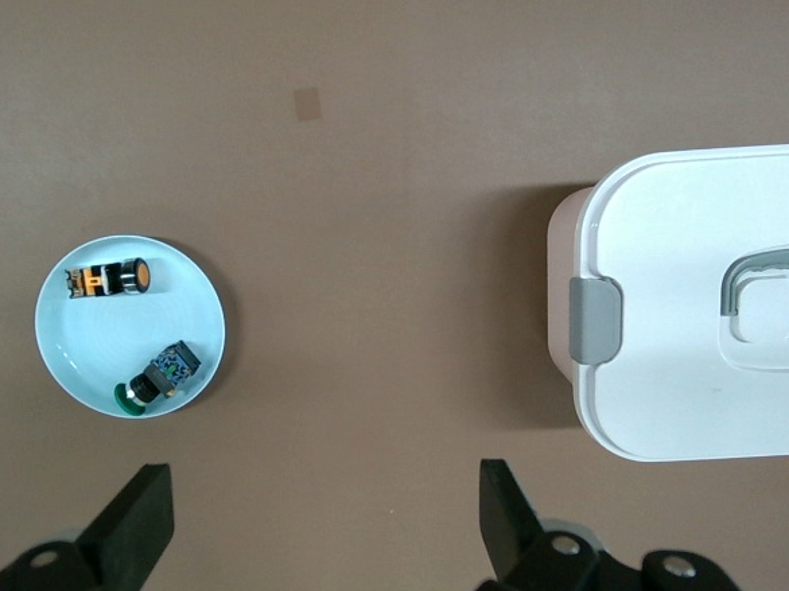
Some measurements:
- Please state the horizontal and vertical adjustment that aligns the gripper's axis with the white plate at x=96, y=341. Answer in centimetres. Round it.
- Left by 26 cm and down by 4 cm.
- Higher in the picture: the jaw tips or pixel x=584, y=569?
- The jaw tips.
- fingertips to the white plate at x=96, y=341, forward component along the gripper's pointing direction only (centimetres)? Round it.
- 36 cm.
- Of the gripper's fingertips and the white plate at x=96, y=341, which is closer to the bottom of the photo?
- The gripper's fingertips.
